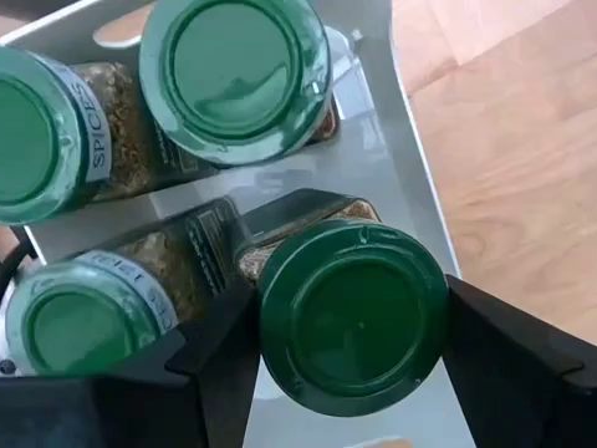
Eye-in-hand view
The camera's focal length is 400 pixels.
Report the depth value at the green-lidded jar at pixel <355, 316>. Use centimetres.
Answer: 8.9
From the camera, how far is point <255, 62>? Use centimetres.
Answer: 9.3
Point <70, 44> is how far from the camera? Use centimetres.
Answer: 13.3
